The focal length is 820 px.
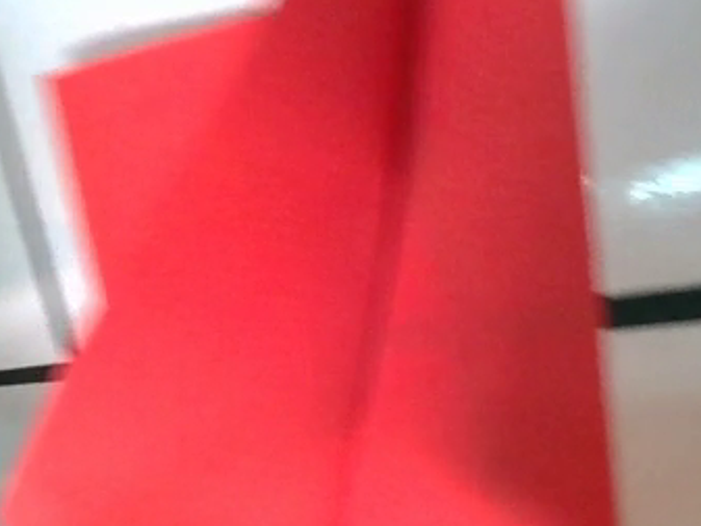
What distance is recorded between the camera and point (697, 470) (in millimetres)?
86

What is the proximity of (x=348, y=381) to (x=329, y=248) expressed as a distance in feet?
0.062

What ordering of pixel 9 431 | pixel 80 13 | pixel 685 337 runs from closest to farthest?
pixel 685 337 → pixel 80 13 → pixel 9 431

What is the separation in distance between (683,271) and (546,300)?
1.5 cm

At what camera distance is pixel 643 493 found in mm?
91

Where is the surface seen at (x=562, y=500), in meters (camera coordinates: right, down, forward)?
(0.025, 0.028, 0.095)

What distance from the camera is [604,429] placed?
0.092m

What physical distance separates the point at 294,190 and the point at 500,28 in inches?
1.27

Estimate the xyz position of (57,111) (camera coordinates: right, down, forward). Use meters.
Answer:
(-0.054, -0.028, 0.152)

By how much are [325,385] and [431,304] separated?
0.021 m

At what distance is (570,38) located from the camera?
87 mm

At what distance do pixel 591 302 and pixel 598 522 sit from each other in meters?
0.026

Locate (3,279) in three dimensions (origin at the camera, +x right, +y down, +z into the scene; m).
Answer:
(-0.078, 0.004, 0.184)

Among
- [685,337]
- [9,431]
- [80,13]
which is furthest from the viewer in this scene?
[9,431]

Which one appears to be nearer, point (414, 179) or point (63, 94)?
point (414, 179)

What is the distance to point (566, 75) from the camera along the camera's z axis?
88mm

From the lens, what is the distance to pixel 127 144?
0.456ft

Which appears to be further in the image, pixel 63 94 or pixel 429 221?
pixel 63 94

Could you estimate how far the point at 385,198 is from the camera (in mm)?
104

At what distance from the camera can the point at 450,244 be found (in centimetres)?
9.9

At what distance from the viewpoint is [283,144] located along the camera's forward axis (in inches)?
4.21

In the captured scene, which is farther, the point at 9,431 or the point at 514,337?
the point at 9,431

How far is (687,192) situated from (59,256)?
124 millimetres
